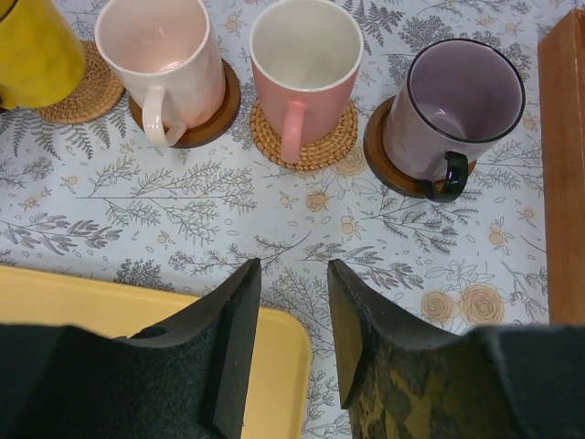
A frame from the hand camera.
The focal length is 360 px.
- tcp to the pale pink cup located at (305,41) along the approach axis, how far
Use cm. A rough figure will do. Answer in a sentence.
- To be level with the pale pink cup located at (305,41), the gripper must still advance 22 centimeters.
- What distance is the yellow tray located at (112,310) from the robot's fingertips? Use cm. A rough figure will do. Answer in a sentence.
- Measured from the fingertips, the yellow tray is 23 centimeters away.
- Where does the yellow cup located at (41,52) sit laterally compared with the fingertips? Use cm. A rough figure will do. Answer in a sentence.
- The left/right gap between the gripper fingers and the yellow cup located at (41,52) measures 19 centimeters to the left.
